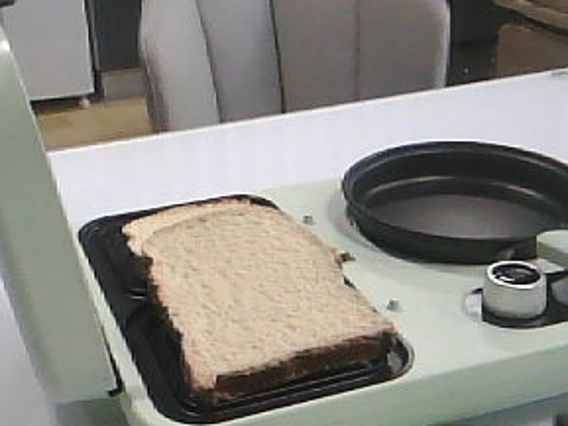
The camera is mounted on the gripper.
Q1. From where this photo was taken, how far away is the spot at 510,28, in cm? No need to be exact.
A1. 199 centimetres

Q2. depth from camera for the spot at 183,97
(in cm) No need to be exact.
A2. 138 centimetres

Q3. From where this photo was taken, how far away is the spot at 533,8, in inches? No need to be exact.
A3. 76 inches

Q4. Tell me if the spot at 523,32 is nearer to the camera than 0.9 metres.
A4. No

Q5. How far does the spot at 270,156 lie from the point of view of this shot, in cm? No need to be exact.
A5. 92 centimetres

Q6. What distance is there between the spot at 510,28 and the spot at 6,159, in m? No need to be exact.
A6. 1.77 metres

